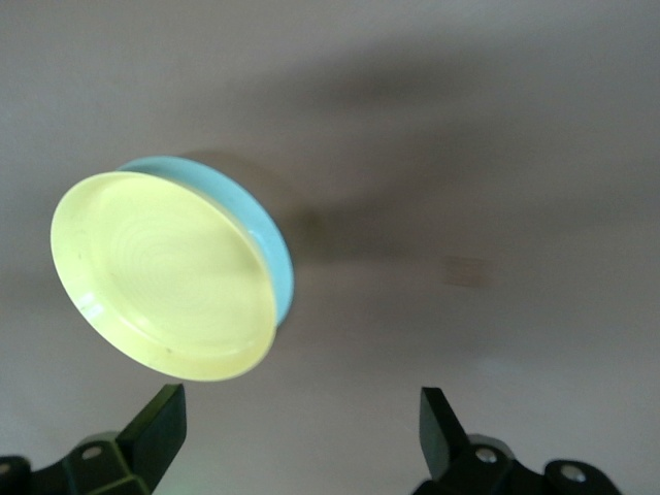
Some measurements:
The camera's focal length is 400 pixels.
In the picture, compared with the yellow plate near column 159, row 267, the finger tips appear lower.
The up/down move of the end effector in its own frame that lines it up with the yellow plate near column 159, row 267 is 3 cm up.
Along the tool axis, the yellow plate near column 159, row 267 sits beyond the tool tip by 15 cm.
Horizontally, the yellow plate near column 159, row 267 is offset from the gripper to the left.
